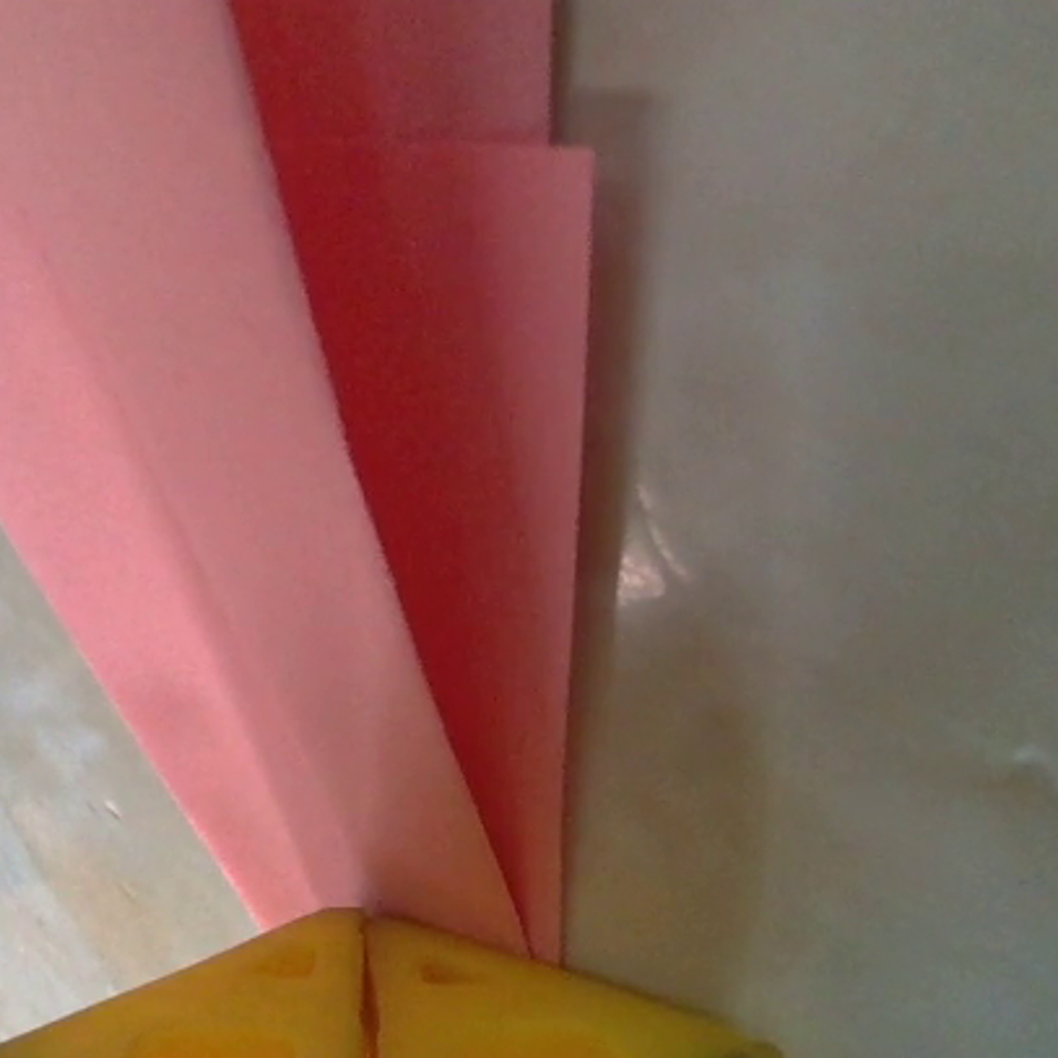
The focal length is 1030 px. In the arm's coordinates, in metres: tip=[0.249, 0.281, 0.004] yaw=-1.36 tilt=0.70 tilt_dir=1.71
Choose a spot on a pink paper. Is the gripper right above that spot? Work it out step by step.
Pink paper: pixel (16, 123)
Where the gripper would land: (391, 961)
Error right in the picture ≈ -0.036 m
Error up in the picture ≈ 0.071 m
Picture right, in the arm's axes = (cos(yaw), sin(yaw)) = (cos(-1.36), sin(-1.36)) = (0.209, -0.978)
Picture up, in the arm's axes = (-sin(yaw), cos(yaw)) = (0.978, 0.209)
Move = error right · picture right + error up · picture up = -0.036 · (0.209, -0.978) + 0.071 · (0.978, 0.209) = (0.062, 0.050) m
New position = tip + move = (0.249, 0.281) + (0.062, 0.050) = (0.311, 0.331) m
Distance to move = √(0.062² + 0.050²) = 0.080 m
Lined up (within 0.02 m)? 0.080 ≥ 0.02, so no
